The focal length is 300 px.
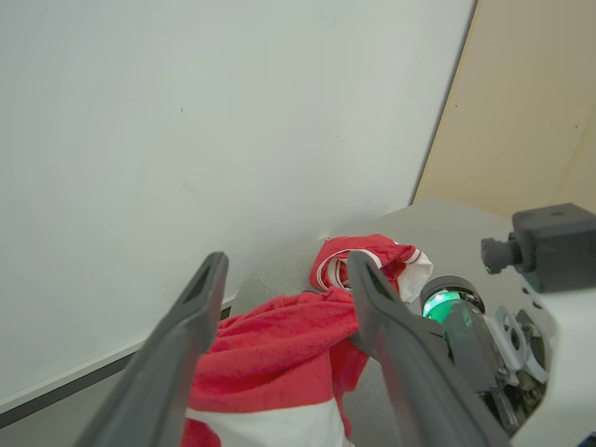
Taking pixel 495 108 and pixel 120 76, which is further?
pixel 495 108

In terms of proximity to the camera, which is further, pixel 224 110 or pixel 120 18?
pixel 224 110

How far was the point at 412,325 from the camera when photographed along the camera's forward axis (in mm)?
74

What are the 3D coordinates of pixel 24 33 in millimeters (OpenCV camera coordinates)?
(-371, -261, 379)

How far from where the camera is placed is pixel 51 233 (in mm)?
486

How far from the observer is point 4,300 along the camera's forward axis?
0.460 m

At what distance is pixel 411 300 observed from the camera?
20.46 inches

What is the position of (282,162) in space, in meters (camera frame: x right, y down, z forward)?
(-0.045, -0.171, 0.856)

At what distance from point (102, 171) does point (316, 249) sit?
44.8 cm

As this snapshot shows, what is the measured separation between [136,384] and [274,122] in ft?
2.557

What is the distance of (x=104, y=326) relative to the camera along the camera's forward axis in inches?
24.35

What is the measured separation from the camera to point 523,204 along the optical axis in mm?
1293

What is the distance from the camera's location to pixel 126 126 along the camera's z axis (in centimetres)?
52.3

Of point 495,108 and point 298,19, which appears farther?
point 495,108

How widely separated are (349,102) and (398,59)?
0.294m

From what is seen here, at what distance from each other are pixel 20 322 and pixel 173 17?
0.607 metres

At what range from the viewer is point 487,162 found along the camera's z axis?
134.3 centimetres
